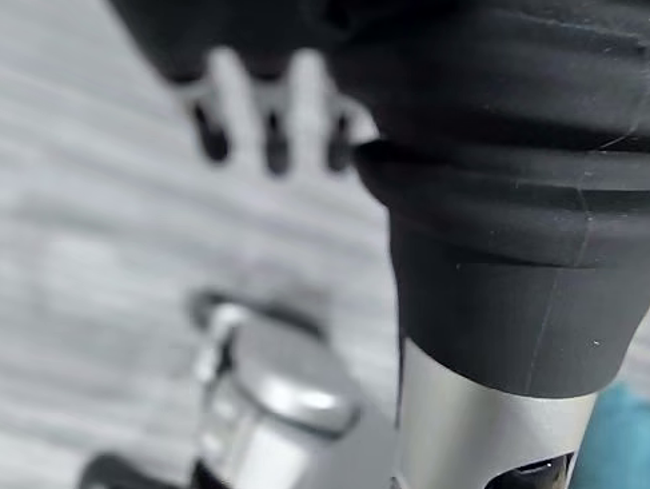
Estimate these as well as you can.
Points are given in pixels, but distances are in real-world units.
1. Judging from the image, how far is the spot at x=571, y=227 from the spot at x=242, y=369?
Around 26.4 centimetres
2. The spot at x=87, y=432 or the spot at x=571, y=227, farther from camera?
The spot at x=87, y=432
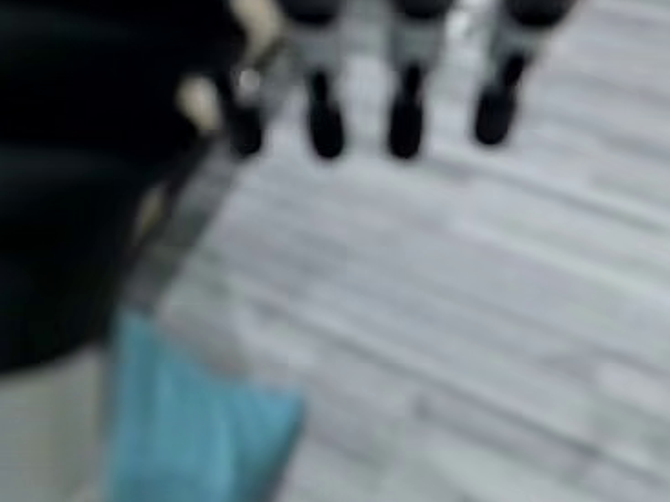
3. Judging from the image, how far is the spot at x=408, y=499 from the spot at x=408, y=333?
Around 18.0 centimetres
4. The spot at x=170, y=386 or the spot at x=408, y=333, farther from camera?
The spot at x=408, y=333
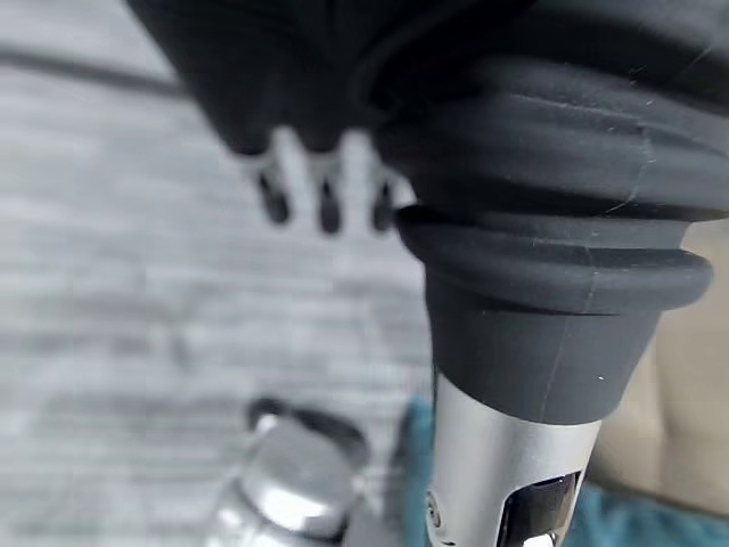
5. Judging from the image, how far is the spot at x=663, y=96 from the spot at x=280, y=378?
Around 55.6 centimetres
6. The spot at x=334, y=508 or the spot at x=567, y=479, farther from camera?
The spot at x=334, y=508
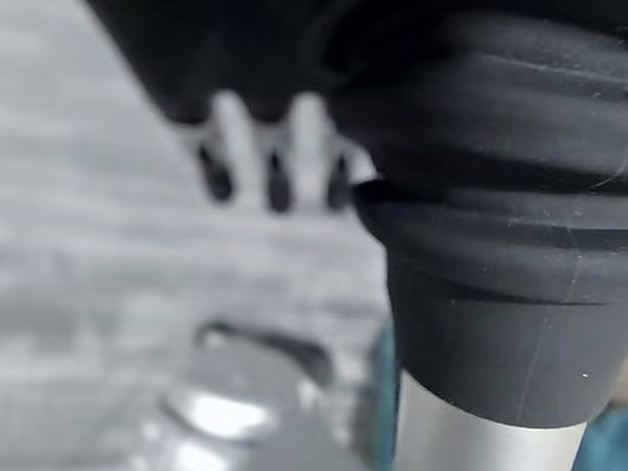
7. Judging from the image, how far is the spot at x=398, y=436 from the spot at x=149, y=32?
Around 11.8 centimetres
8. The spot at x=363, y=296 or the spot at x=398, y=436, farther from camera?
The spot at x=363, y=296
